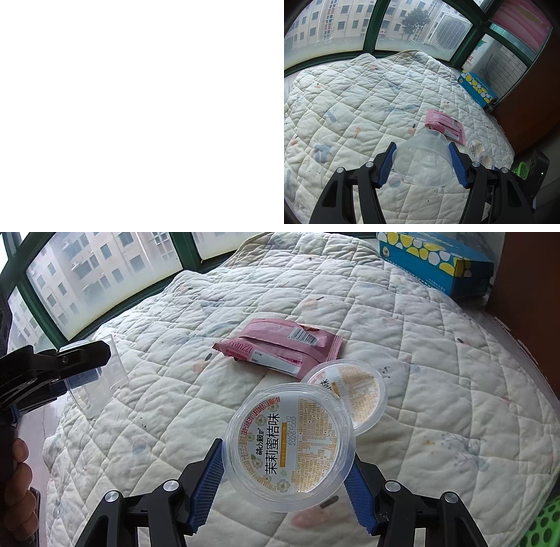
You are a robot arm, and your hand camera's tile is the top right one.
<question>Does the quilt seen at 361,103 lie farther from the camera than point 440,91? Write 1 for yes and 0 for no.</question>
<answer>0</answer>
<question>Compute the depth of the pink wrapper seen at 444,125 in camera coordinates. Answer in cm.</question>
<answer>From the lens, the pink wrapper seen at 444,125 is about 27.0 centimeters away.</answer>
<question>How far from the pink wrapper seen at 444,125 is point 442,99, in cm?</question>
<answer>The real-world distance between point 442,99 and the pink wrapper seen at 444,125 is approximately 14.3 centimeters.</answer>
<question>What is the depth value of point 437,199, in cm?</question>
<answer>In this image, the depth of point 437,199 is roughly 17.0 centimeters.</answer>
<question>What's the depth to point 331,109, in cm?</question>
<answer>The distance from the camera to point 331,109 is 18.7 centimeters.</answer>
<question>If you measured straight from point 440,91 to the quilt seen at 361,103 with a ruler, what would you get, in cm?</question>
<answer>Measured in 3D, the distance from point 440,91 to the quilt seen at 361,103 is 29.4 centimeters.</answer>
<question>Depth reading at point 378,140, in cm?</question>
<answer>Point 378,140 appears at a camera distance of 20.4 centimeters.</answer>
